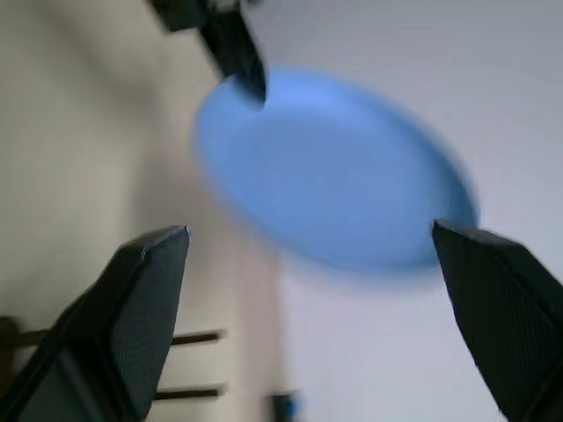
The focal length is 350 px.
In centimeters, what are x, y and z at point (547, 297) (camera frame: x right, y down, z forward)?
(4.8, 1.6, 6.0)

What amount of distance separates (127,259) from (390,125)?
11.14 inches

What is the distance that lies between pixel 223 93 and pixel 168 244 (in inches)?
7.97

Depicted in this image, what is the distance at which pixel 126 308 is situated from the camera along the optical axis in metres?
0.061

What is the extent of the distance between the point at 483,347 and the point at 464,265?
19 mm

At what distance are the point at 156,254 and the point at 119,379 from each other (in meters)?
0.025

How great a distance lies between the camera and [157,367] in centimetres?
7.5

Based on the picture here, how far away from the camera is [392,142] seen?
300 millimetres

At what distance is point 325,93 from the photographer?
0.303m

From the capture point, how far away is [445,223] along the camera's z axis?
0.316 ft

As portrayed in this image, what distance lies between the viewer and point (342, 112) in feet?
1.001

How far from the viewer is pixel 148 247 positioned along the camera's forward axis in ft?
0.247

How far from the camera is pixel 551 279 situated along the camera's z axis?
6.5 cm

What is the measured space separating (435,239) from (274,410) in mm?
538

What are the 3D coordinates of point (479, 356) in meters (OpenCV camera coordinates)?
(0.046, 0.033, 0.077)

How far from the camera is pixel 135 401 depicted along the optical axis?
0.214 feet

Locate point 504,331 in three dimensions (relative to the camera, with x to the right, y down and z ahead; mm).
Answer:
(46, 24, 68)
